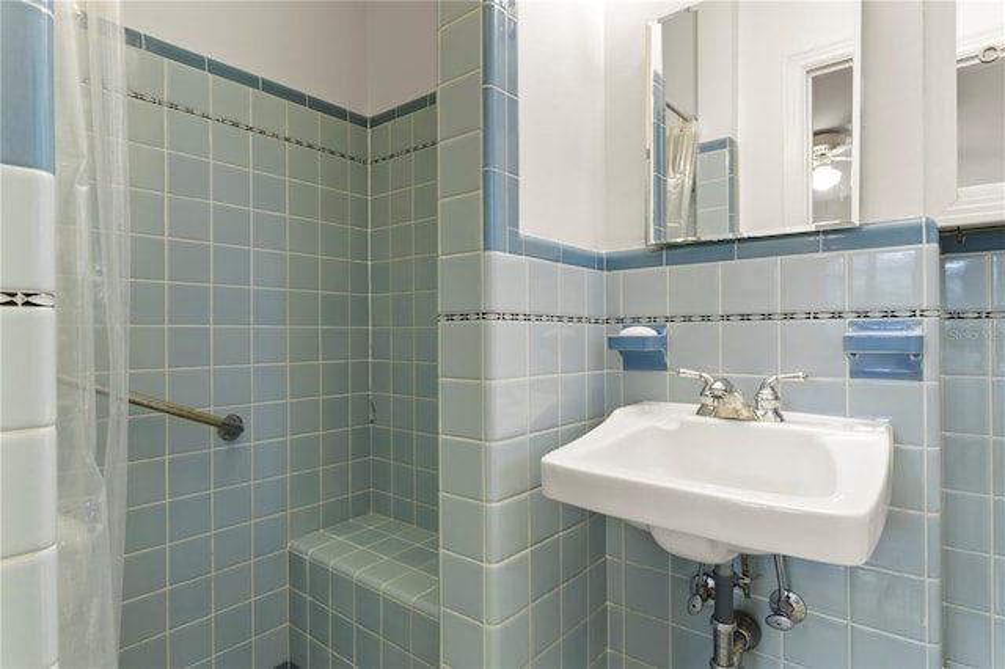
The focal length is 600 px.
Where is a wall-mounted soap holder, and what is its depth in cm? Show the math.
Position in the image: (886, 349)
Opposite edges: (845, 347), (924, 352)
Size in the image = √((924 − 845)² + (352 − 347)²) = 79 px
Actual size ≈ 13.4 cm
Depth = focal length × actual size ÷ size in the image = 600 × 13.4 ÷ 79 = 101.8 cm
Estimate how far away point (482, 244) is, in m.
1.06
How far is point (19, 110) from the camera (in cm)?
52.8
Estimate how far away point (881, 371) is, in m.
1.04
